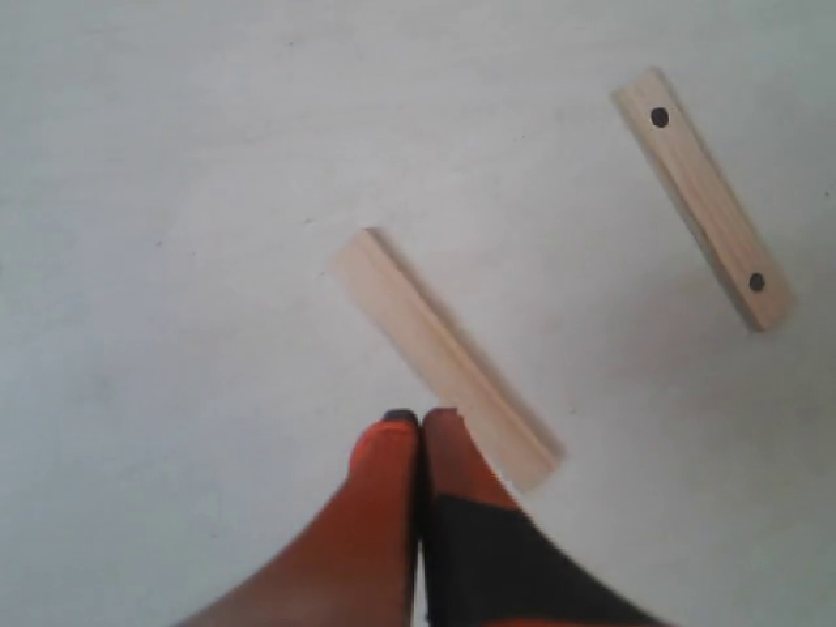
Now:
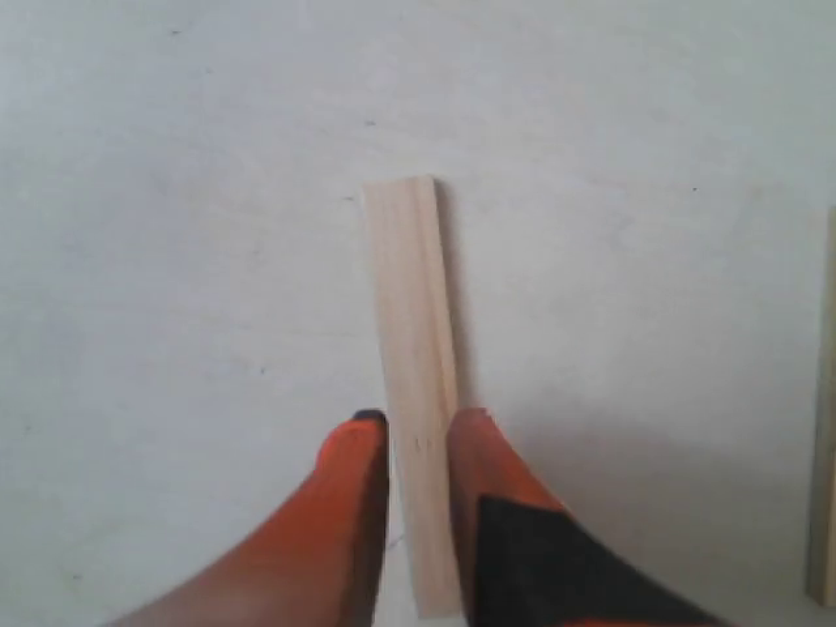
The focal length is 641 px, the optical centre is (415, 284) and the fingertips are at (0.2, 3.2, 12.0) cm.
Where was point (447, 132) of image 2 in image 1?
[358, 196]
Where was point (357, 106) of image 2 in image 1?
[296, 213]
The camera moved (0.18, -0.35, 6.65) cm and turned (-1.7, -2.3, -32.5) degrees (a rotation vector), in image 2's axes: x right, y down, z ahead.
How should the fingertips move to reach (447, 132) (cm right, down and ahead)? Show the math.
Same point in image 1: (358, 196)
Lens distortion: small
With the camera's turn undone = (358, 196) rotated by (1.7, 2.3, 32.5) degrees = (444, 168)
Parallax in y = 168 - 132 = 36 px
Pixels from centre = 168 - 284 = -116 px
Depth = (focal length * move down - pixels from centre * move ahead) / parallax = (641 * (-0.35) - (-116) * 6.65) / 36 = (-224.35 - (-771.4)) / 36 = 547.05 / 36 = 15.2 cm
Right of the camera = (x - centre x) * depth / focal length = (447 - 415) * 15.2 / 641 = 0.8 cm
Down from the camera = (y - centre y) * depth / focal length = (132 - 284) * 15.2 / 641 = -3.6 cm
From the fingertips = (right, down, depth) - fingertips = (0.8, -3.6, 15.2) - (0.2, 3.2, 12.0) = (0.6, -6.8, 3.2) cm
Is that point where the fingertips would close? no
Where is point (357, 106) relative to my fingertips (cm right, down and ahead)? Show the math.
Same point in image 1: (296, 213)
Lens distortion: small
With the camera's turn undone = (296, 213) rotated by (1.7, 2.3, 32.5) degrees = (382, 149)
Parallax in y = 149 - 106 = 43 px
Pixels from centre = 149 - 284 = -135 px
Depth = (focal length * move down - pixels from centre * move ahead) / parallax = (641 * (-0.35) - (-135) * 6.65) / 43 = (-224.35 - (-897.75)) / 43 = 673.4 / 43 = 15.7 cm
Right of the camera = (x - centre x) * depth / focal length = (357 - 415) * 15.7 / 641 = -1.4 cm
Down from the camera = (y - centre y) * depth / focal length = (106 - 284) * 15.7 / 641 = -4.4 cm
From the fingertips = (right, down, depth) - fingertips = (-1.4, -4.4, 15.7) - (0.2, 3.2, 12.0) = (-1.6, -7.6, 3.7) cm
Is that point where the fingertips would close? no
